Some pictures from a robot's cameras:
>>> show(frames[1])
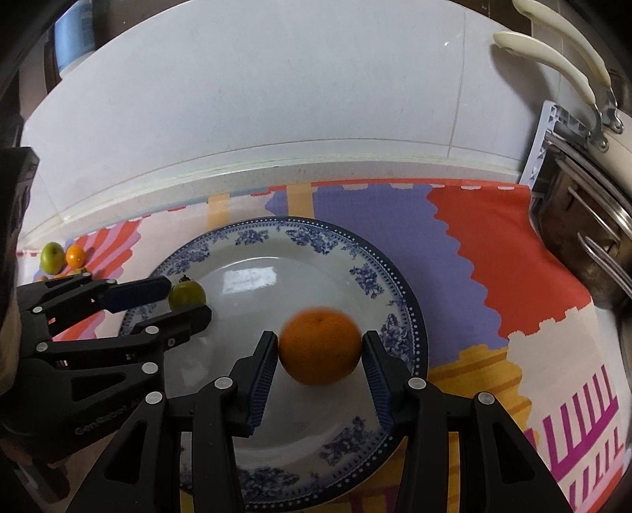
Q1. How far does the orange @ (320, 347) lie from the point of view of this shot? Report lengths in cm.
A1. 9.8

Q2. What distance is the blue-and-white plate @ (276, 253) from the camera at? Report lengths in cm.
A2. 19.1

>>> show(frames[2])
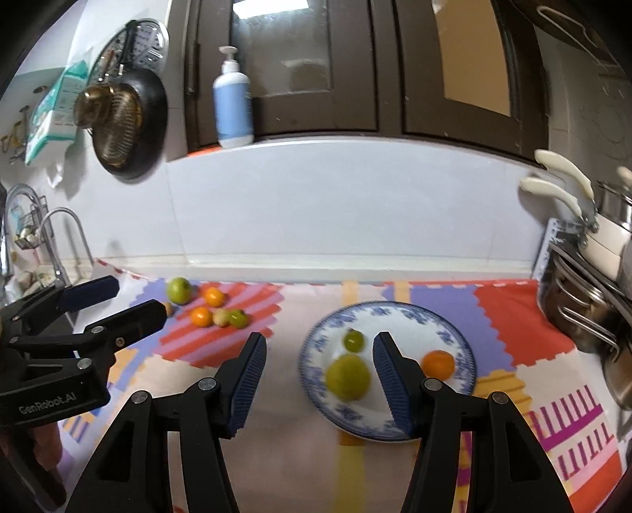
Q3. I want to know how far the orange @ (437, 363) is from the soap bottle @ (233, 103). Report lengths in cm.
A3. 44.5

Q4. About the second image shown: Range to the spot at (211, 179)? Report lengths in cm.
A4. 34.8

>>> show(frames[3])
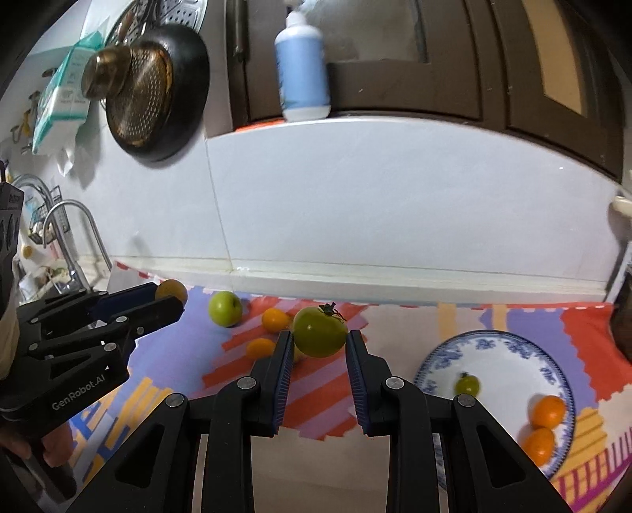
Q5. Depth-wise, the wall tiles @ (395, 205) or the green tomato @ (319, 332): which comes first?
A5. green tomato

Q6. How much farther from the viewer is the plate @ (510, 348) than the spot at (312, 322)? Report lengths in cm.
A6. 10.8

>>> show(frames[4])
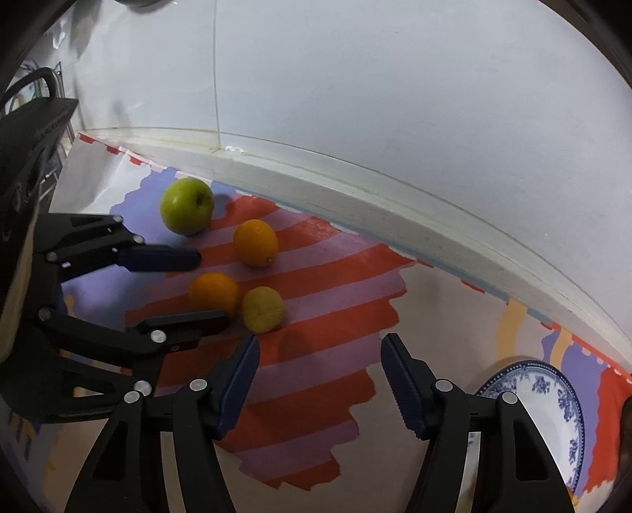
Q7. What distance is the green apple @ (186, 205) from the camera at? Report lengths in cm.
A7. 16.2

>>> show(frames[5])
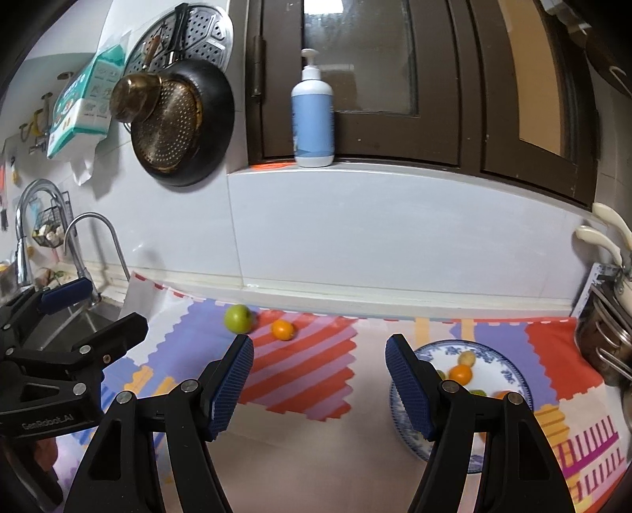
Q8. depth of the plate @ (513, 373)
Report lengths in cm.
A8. 24.9

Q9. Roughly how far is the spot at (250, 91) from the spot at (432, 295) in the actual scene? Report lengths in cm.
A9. 46.1

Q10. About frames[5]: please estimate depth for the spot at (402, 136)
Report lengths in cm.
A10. 32.3

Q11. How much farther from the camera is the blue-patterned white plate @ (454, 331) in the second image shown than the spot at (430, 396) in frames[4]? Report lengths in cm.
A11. 21.8

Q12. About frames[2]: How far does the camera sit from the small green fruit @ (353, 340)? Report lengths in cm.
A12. 28.1

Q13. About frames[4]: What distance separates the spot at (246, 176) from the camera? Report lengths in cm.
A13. 20.5

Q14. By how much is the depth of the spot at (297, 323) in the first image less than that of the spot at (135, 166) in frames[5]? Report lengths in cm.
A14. 24.0

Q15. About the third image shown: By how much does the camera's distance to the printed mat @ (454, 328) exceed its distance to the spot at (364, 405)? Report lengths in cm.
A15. 20.3

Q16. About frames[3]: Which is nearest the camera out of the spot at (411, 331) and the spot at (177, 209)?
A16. spot at (411, 331)

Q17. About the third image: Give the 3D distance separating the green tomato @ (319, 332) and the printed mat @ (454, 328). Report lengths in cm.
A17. 24.2

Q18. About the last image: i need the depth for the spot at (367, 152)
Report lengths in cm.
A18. 34.6

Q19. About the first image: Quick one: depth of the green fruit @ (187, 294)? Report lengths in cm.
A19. 14.6

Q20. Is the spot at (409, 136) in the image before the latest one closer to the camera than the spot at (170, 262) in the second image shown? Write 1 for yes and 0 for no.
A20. 1

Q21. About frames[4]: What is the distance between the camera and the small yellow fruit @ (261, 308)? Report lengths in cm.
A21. 13.5

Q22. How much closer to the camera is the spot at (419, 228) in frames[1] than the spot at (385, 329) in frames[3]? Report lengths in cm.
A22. 7.8

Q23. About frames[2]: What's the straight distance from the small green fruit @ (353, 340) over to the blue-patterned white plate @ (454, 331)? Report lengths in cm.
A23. 14.3

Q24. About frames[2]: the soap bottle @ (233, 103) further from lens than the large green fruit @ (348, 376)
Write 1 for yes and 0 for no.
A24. 1

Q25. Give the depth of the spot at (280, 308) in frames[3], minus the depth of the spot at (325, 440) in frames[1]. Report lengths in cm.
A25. 23.5

